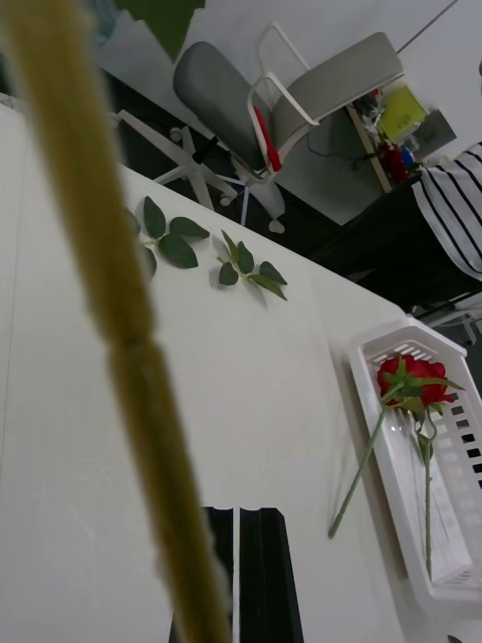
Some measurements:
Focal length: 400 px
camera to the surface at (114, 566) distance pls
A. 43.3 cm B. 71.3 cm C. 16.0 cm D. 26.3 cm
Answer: D
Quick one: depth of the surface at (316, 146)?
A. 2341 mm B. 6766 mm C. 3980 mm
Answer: A
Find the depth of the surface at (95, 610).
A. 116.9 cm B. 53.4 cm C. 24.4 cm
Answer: C
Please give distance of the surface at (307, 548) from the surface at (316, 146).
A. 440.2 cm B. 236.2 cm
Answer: B
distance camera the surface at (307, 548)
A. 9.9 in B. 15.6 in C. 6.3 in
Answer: B
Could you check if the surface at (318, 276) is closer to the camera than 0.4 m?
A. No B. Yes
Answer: A
